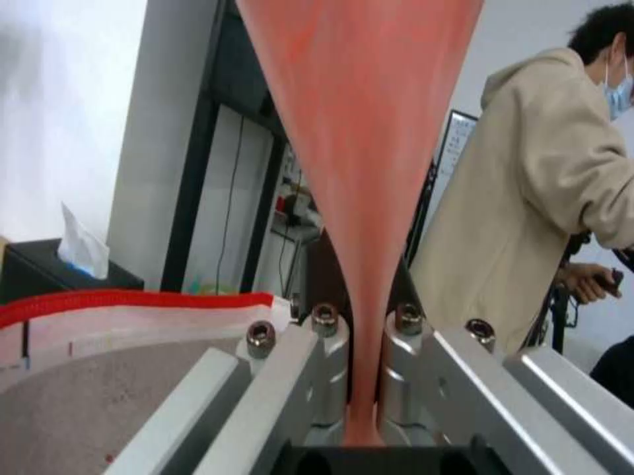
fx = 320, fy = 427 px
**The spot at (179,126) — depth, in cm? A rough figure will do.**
82 cm.

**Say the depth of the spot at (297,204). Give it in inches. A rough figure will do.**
79 in.

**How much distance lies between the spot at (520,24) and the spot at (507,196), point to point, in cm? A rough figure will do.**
201 cm.

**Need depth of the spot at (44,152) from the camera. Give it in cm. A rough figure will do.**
74 cm.

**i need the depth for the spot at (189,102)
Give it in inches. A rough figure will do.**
33 in.

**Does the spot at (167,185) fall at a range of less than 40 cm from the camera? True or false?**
False.

